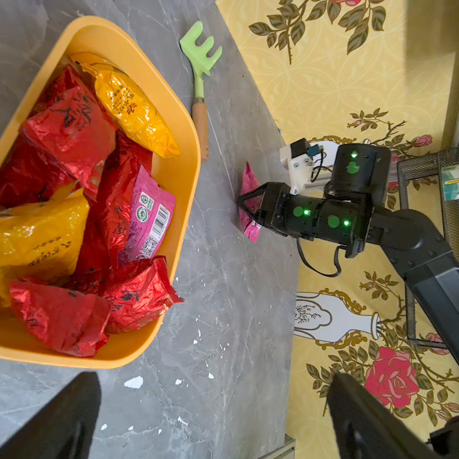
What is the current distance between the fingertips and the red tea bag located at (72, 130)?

roughly 0.16 metres

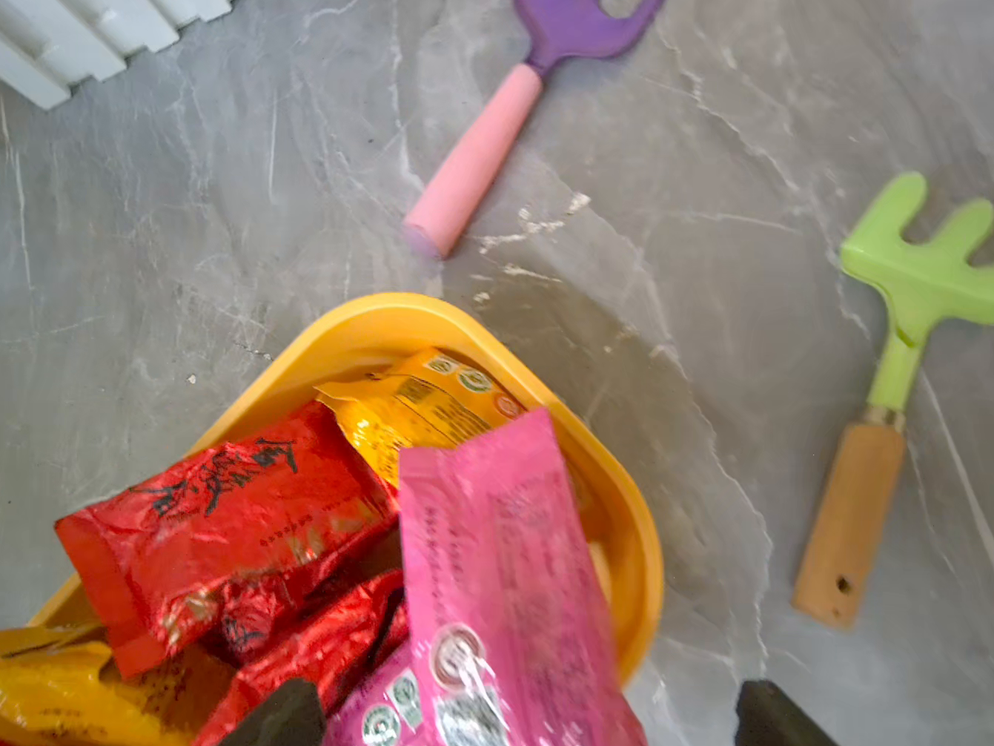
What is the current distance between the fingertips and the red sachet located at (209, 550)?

roughly 0.12 metres

